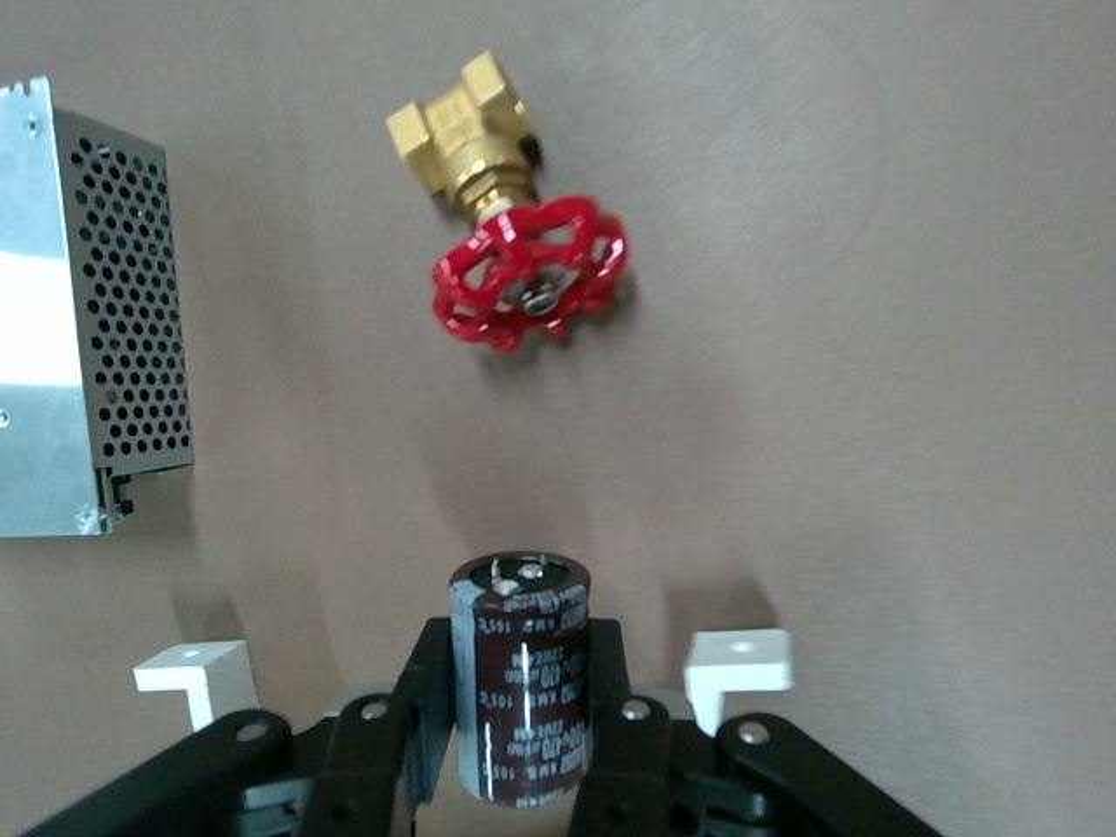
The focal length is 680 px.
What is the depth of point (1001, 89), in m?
0.167
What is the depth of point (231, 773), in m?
0.100
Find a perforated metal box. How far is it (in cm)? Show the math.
Position in the image: (95, 405)
Edge pixels: (96, 122), (96, 532)
Size in pixels = 532 - 122 = 410 px
True size ≈ 12.2 cm
Distance from the camera = focal length * true size / size in pixels = 680 * 12.2 / 410 = 20.2 cm
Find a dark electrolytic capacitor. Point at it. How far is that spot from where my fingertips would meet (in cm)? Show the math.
Where the fingertips would meet: pixel (521, 681), depth ≈ 16.4 cm
Dark electrolytic capacitor: pixel (520, 602), depth ≈ 13.0 cm
Forward = object depth - fingertip depth = 13.0 - 16.4 = -3.4 cm
Right of the fingertips ≈ 0.2 cm
Down from the fingertips ≈ -2.8 cm
Straight-line distance = sqrt(forward^2 + right^2 + down^2) = sqrt((-3.4)^2 + 0.2^2 + (-2.8)^2) = 4.4 cm
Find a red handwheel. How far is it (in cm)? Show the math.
Position in the image: (541, 262)
Edge pixels: (434, 297), (627, 249)
Size in pixels = sqrt((627 - 434)^2 + (297 - 249)^2) = 199 px
True size ≈ 4.9 cm
Distance from the camera = focal length * true size / size in pixels = 680 * 4.9 / 199 = 16.7 cm
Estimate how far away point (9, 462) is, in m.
0.199
